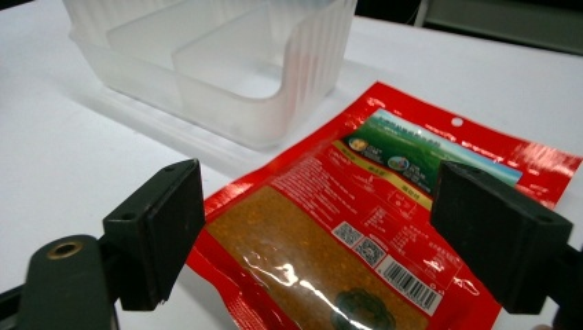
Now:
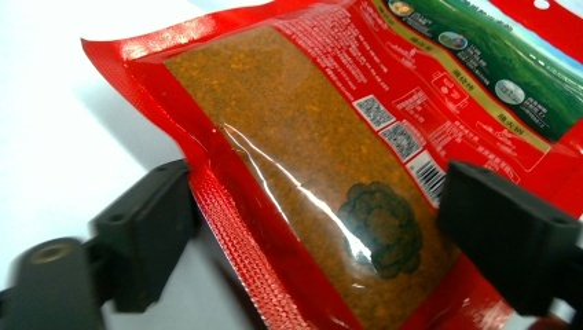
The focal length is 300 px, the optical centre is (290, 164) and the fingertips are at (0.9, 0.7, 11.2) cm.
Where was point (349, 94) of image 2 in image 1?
[328, 225]
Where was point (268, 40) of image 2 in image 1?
[269, 197]
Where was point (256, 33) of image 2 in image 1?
[260, 194]
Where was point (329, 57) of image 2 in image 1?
[311, 201]
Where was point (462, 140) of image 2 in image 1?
[417, 240]
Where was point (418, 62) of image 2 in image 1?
[375, 186]
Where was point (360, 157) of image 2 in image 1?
[341, 272]
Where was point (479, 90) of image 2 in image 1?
[423, 197]
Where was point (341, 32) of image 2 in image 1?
[317, 178]
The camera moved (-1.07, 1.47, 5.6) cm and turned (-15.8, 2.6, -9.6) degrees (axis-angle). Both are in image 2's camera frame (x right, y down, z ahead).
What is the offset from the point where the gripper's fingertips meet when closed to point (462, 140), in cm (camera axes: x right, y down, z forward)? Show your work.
Same point in image 1: (417, 240)
Lens distortion: small
Without the rotation = (417, 240) rotated by (15.8, -2.6, 9.6) degrees = (390, 173)
Disparity in x = 390 − 462 = -72 px
Pixels from centre = 390 − 290 = 100 px
Depth = (focal length × move right − pixels from centre × move ahead) ÷ disparity = (300 × (-1.07) − 100 × 5.6) ÷ (-72) = (-321 − 560) ÷ (-72) = -881 ÷ (-72) = 12.2 cm
Right of the camera = (x − centre x) × depth ÷ focal length = (462 − 290) × 12.2 ÷ 300 = 7.0 cm
Down from the camera = (y − centre y) × depth ÷ focal length = (140 − 164) × 12.2 ÷ 300 = -1.0 cm
From the fingertips = (right, down, depth) − fingertips = (7.0, -1.0, 12.2) − (0.9, 0.7, 11.2) = (6.1, -1.7, 1.0) cm
Is that point where the fingertips would close? no
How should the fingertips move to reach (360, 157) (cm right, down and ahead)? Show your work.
Same point in image 1: (341, 272)
Lens distortion: small
Without the rotation = (341, 272) rotated by (15.8, -2.6, 9.6) degrees = (314, 190)
Disparity in x = 314 − 360 = -46 px
Pixels from centre = 314 − 290 = 24 px
Depth = (focal length × move right − pixels from centre × move ahead) ÷ disparity = (300 × (-1.07) − 24 × 5.6) ÷ (-46) = (-321 − 134.4) ÷ (-46) = -455.4 ÷ (-46) = 9.9 cm
Right of the camera = (x − centre x) × depth ÷ focal length = (360 − 290) × 9.9 ÷ 300 = 2.3 cm
Down from the camera = (y − centre y) × depth ÷ focal length = (157 − 164) × 9.9 ÷ 300 = -0.2 cm
From the fingertips = (right, down, depth) − fingertips = (2.3, -0.2, 9.9) − (0.9, 0.7, 11.2) = (1.4, -0.9, -1.3) cm
Is that point where the fingertips would close? maybe
